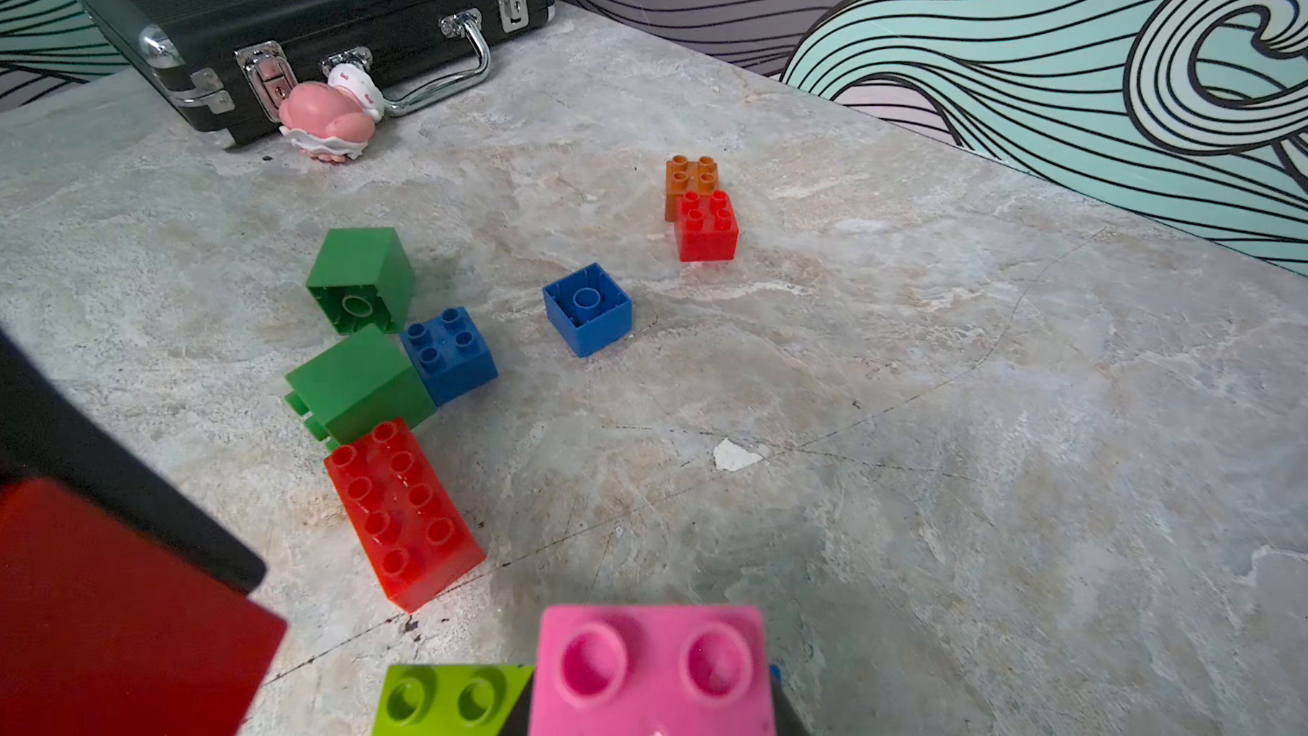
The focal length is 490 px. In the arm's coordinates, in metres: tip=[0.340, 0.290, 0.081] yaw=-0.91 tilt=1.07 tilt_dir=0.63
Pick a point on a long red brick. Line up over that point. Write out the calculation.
Long red brick: at (404, 513)
Spot straight below the gripper: (643, 682)
Offset right in the image ≈ -0.086 m
Offset up in the image ≈ 0.059 m
Image right, in the arm's axes = (cos(yaw), sin(yaw)) = (cos(-0.91), sin(-0.91)) = (0.614, -0.790)
Image up, in the arm's axes = (-sin(yaw), cos(yaw)) = (0.790, 0.614)
Move = offset right · image right + offset up · image up = -0.086 · (0.614, -0.790) + 0.059 · (0.790, 0.614) = (-0.006, 0.104) m
Goal = tip + move = (0.340, 0.290) + (-0.006, 0.104) = (0.334, 0.394) m
Distance to move = √((-0.006)² + 0.104²) = 0.104 m
Lined up before the move (within 0.02 m)? 0.104 ≥ 0.02, so no
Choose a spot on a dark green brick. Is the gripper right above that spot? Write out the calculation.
Dark green brick: at (358, 276)
Spot straight below the gripper: (643, 682)
Offset right in the image ≈ -0.135 m
Offset up in the image ≈ 0.167 m
Image right, in the arm's axes = (cos(yaw), sin(yaw)) = (cos(-0.91), sin(-0.91)) = (0.614, -0.790)
Image up, in the arm's axes = (-sin(yaw), cos(yaw)) = (0.790, 0.614)
Move = offset right · image right + offset up · image up = -0.135 · (0.614, -0.790) + 0.167 · (0.790, 0.614) = (0.049, 0.209) m
Goal = tip + move = (0.340, 0.290) + (0.049, 0.209) = (0.389, 0.499) m
Distance to move = √(0.049² + 0.209²) = 0.215 m
Lined up (within 0.02 m)? 0.215 ≥ 0.02, so no
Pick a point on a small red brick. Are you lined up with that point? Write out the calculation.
Small red brick: at (708, 228)
Spot straight below the gripper: (643, 682)
Offset right in the image ≈ 0.040 m
Offset up in the image ≈ 0.222 m
Image right, in the arm's axes = (cos(yaw), sin(yaw)) = (cos(-0.91), sin(-0.91)) = (0.614, -0.790)
Image up, in the arm's axes = (-sin(yaw), cos(yaw)) = (0.790, 0.614)
Move = offset right · image right + offset up · image up = 0.040 · (0.614, -0.790) + 0.222 · (0.790, 0.614) = (0.200, 0.105) m
Goal = tip + move = (0.340, 0.290) + (0.200, 0.105) = (0.540, 0.395) m
Distance to move = √(0.200² + 0.105²) = 0.226 m
Lined up (within 0.02 m)? 0.226 ≥ 0.02, so no
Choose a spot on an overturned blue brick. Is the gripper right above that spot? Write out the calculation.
Overturned blue brick: at (589, 306)
Spot straight below the gripper: (643, 682)
Offset right in the image ≈ -0.024 m
Offset up in the image ≈ 0.160 m
Image right, in the arm's axes = (cos(yaw), sin(yaw)) = (cos(-0.91), sin(-0.91)) = (0.614, -0.790)
Image up, in the arm's axes = (-sin(yaw), cos(yaw)) = (0.790, 0.614)
Move = offset right · image right + offset up · image up = -0.024 · (0.614, -0.790) + 0.160 · (0.790, 0.614) = (0.112, 0.117) m
Goal = tip + move = (0.340, 0.290) + (0.112, 0.117) = (0.452, 0.407) m
Distance to move = √(0.112² + 0.117²) = 0.162 m
Lined up (within 0.02 m)? 0.162 ≥ 0.02, so no
